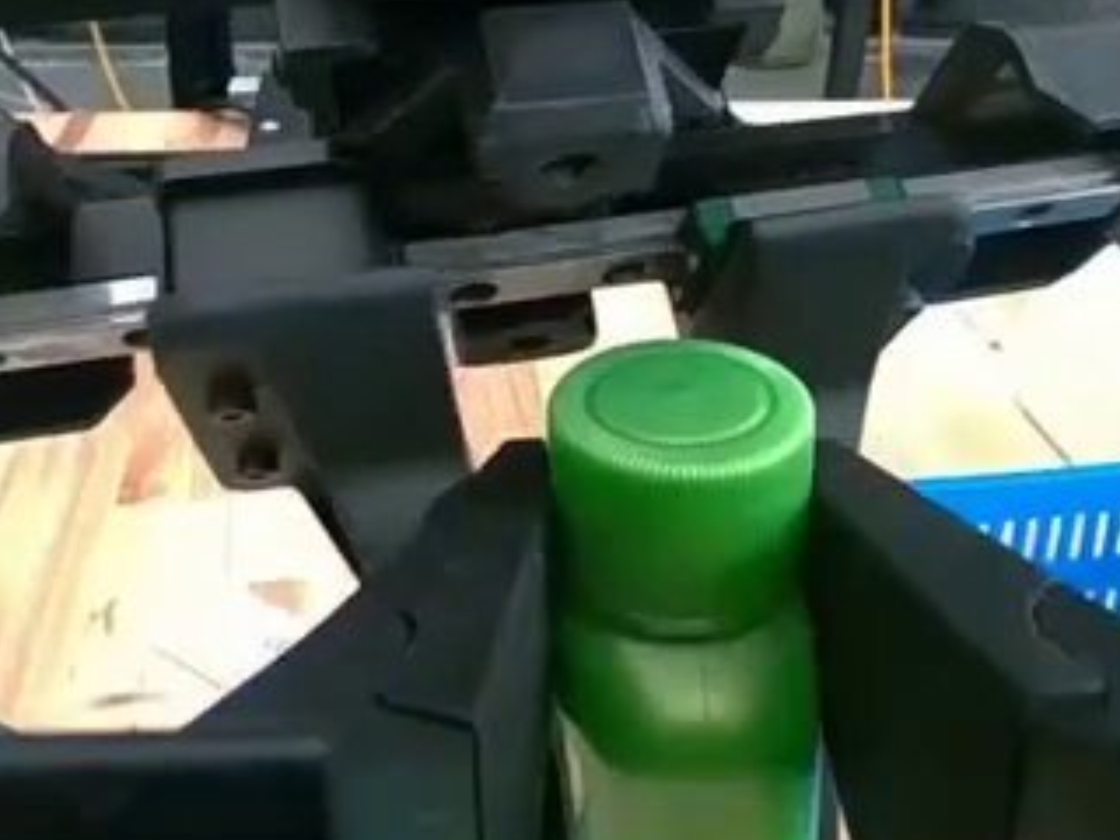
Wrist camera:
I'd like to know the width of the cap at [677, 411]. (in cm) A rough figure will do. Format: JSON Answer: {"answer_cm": 2}
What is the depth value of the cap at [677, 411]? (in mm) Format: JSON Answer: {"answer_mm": 94}
